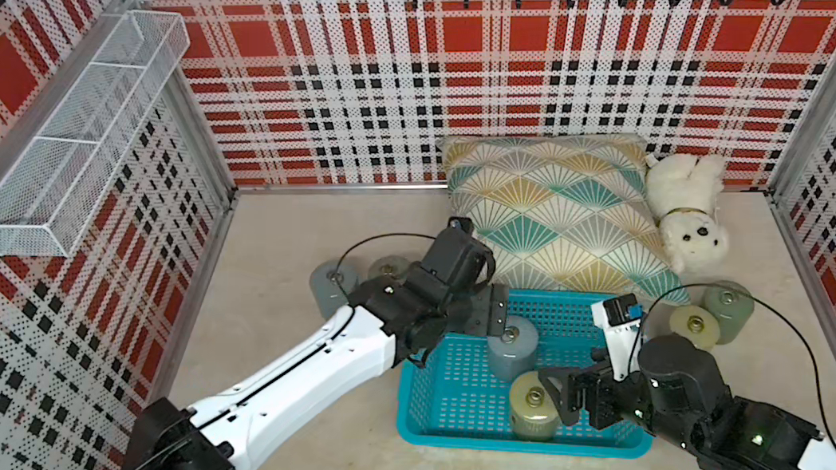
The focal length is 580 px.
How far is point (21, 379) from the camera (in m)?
0.723
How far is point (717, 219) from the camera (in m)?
1.081
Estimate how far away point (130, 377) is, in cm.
94.9
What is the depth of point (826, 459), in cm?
51.2
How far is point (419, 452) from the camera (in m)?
0.884
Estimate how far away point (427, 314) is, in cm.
58.1
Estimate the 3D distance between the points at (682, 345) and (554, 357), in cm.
43.6
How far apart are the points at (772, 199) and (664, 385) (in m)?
0.862
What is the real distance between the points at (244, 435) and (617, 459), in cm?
58.9
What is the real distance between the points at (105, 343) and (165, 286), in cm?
18.4
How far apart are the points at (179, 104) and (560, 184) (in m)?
0.706
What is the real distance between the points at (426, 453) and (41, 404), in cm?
51.4
